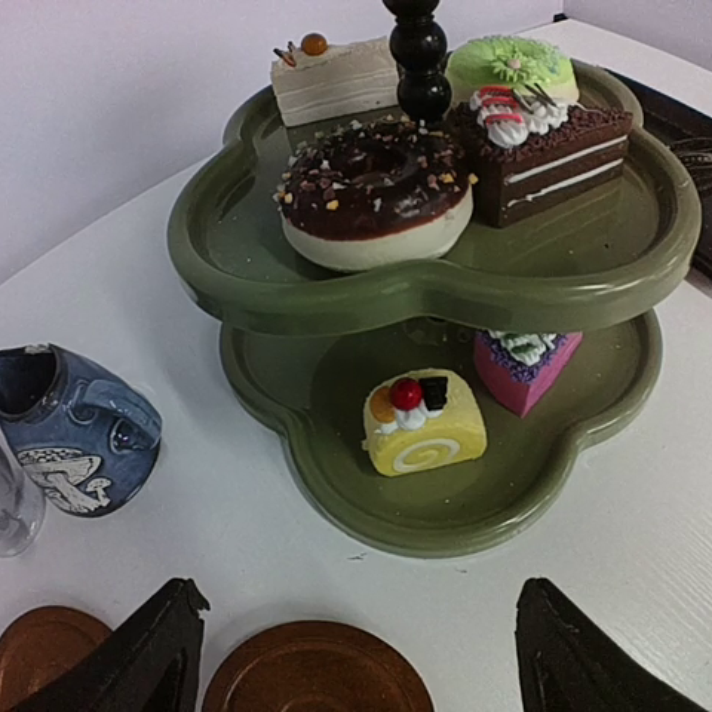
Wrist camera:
Sideways distance, fingertips to the yellow roll at x=422, y=423? Answer: Roughly 2.7cm right for the yellow roll at x=422, y=423.
Give the two-axis move, ignoring depth, that centers the gripper on the brown saucer at x=318, y=680. Answer: It needs 2.0cm left and 13.5cm down.
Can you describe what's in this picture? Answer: A two-tier stand holding cakes and a doughnut sits on a white table, with a mug and round brown items nearby.
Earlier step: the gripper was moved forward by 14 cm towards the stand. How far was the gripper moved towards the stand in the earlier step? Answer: The gripper was moved forward by 14 cm.
Determine which is closer to the fingertips between the brown slice at x=543, y=149 and the chocolate doughnut at x=374, y=186. Answer: The chocolate doughnut is closer.
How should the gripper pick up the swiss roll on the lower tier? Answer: Grip it gently by its sides, keeping clear of the toppings and the tier above.
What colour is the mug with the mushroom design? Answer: Blue
